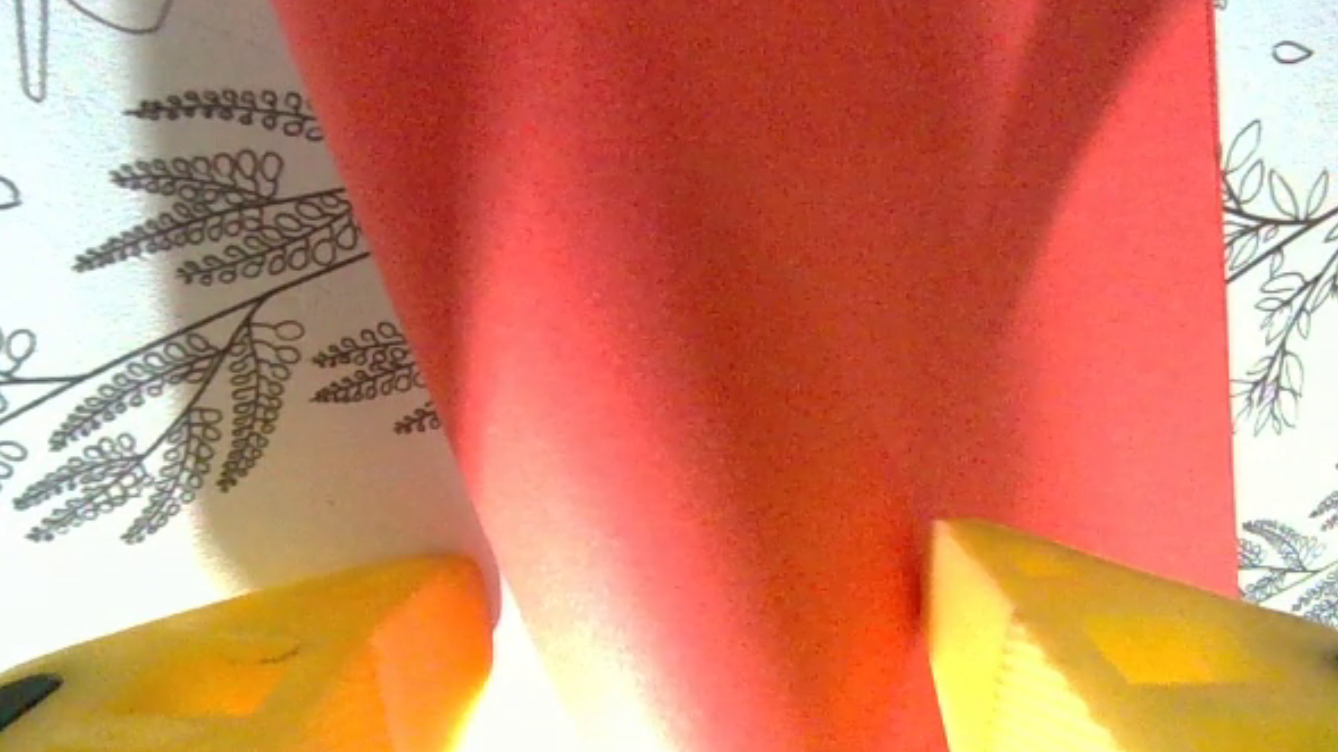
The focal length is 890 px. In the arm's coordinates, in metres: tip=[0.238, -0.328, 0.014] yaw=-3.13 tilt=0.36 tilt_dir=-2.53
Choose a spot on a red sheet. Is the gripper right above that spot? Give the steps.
Red sheet: at (753, 46)
Spot straight below the gripper: (690, 570)
Offset right in the picture: about 0.007 m
Offset up in the picture: about 0.054 m
Picture right, in the arm's axes = (cos(yaw), sin(yaw)) = (cos(-3.13), sin(-3.13)) = (-1.000, -0.012)
Picture up, in the arm's axes = (-sin(yaw), cos(yaw)) = (0.012, -1.000)
Move = offset right * picture right + offset up * picture up = 0.007 * (-1.000, -0.012) + 0.054 * (0.012, -1.000) = (-0.006, -0.054) m
Target = tip + move = (0.238, -0.328) + (-0.006, -0.054) = (0.232, -0.382) m
Distance to move = sqrt((-0.006)^2 + (-0.054)^2) = 0.054 m
Lined up (within 0.02 m)? 0.054 >= 0.02, so no
